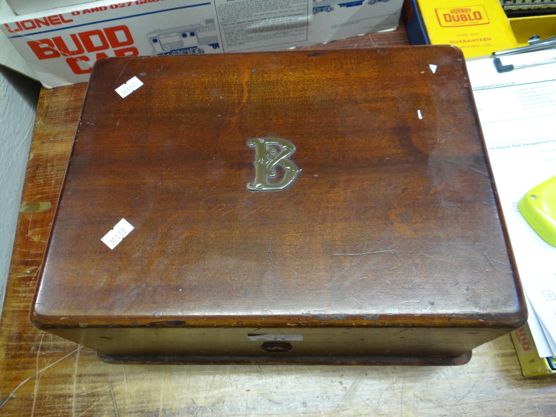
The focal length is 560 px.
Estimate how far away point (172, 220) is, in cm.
45.4
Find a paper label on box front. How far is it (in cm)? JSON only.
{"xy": [275, 337], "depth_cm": 46.0}
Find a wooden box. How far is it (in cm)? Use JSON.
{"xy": [281, 213], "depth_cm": 45.5}
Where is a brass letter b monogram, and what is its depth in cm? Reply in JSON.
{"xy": [270, 163], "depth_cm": 47.2}
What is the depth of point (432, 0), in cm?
59.5
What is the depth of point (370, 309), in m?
0.421
